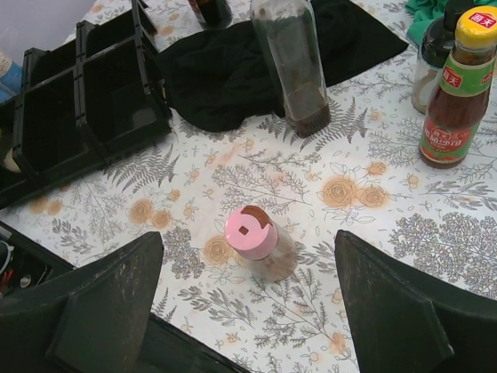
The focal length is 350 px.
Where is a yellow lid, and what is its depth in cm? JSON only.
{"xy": [480, 28], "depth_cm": 25.8}
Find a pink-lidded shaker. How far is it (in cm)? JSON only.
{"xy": [267, 247], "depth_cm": 34.0}
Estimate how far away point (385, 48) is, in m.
0.51
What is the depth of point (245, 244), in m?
0.33
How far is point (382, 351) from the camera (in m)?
0.10
